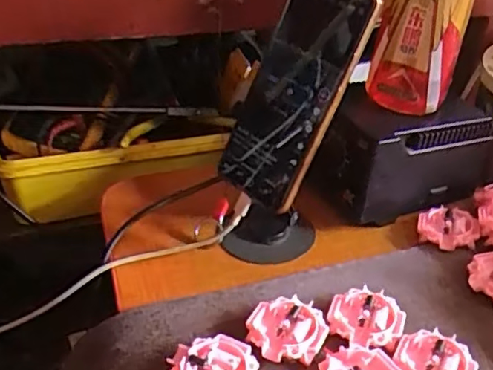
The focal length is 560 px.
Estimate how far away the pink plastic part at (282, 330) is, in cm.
38.8
